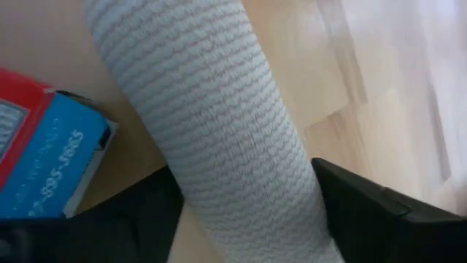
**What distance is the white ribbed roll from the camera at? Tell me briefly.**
Approximately 7 cm.

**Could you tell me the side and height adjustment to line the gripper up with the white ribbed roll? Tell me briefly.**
Move 1 cm left and 3 cm up to align with the white ribbed roll.

